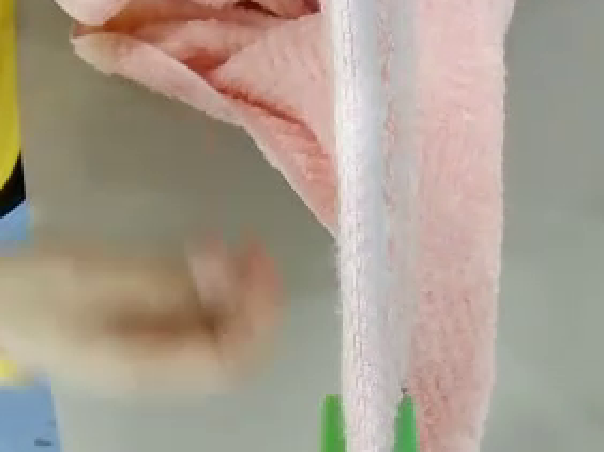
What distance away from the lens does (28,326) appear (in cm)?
35.9

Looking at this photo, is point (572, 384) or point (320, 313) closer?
point (572, 384)

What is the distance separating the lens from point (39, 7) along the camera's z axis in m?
0.536

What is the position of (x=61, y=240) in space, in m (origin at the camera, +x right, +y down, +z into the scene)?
(-0.179, 0.011, 0.558)

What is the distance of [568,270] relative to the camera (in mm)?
463

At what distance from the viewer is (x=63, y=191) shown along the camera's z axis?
55.1 centimetres

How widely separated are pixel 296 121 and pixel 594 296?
8.62 inches

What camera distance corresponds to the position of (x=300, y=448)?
0.529m

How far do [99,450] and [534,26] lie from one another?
1.443 ft

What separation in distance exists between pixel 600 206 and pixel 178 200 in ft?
0.908

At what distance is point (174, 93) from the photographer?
420 millimetres

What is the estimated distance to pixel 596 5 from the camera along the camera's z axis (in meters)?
0.435

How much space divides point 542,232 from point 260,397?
0.222m

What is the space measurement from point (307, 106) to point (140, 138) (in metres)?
0.179

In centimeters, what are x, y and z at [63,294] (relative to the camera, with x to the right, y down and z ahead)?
(-11.5, 3.2, 36.0)

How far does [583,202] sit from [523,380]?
121 mm

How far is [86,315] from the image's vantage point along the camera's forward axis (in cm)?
35.7

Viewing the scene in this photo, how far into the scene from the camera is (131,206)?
0.537 meters

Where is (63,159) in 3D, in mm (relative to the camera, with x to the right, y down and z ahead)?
(-174, -48, 547)

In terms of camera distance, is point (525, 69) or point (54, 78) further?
point (54, 78)

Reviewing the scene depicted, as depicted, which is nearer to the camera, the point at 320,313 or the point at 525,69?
the point at 525,69
